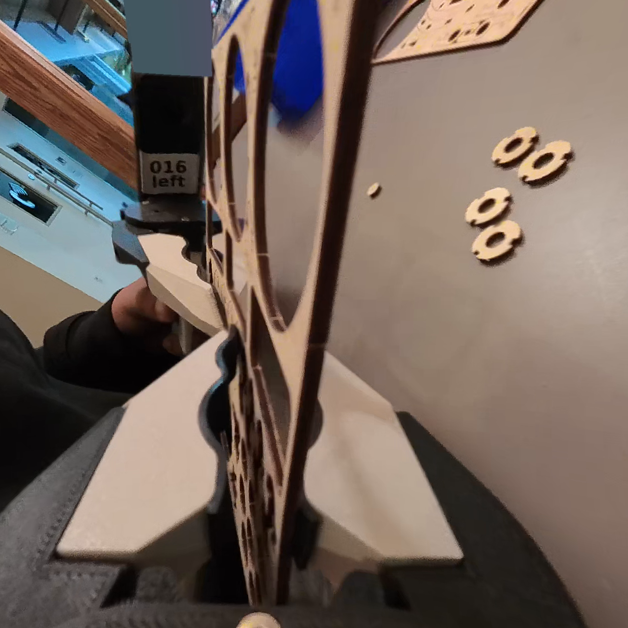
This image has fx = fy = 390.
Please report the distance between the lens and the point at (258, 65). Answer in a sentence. I'd estimate 81mm.
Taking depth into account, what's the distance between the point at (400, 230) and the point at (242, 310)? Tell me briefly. Somewhere around 112mm.
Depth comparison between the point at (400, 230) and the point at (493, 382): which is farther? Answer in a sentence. The point at (400, 230), it's more distant.
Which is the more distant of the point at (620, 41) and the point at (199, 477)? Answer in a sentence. The point at (620, 41) is farther.
